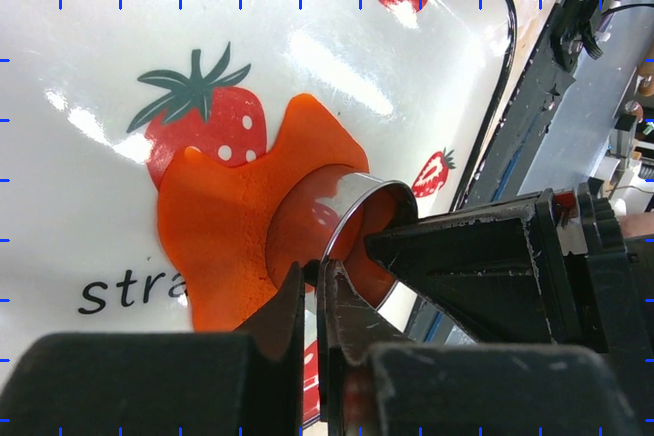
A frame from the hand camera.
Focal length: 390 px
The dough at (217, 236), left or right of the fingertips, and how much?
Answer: 3.7 centimeters to the left
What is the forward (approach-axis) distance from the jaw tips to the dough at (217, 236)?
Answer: 0.6 centimeters
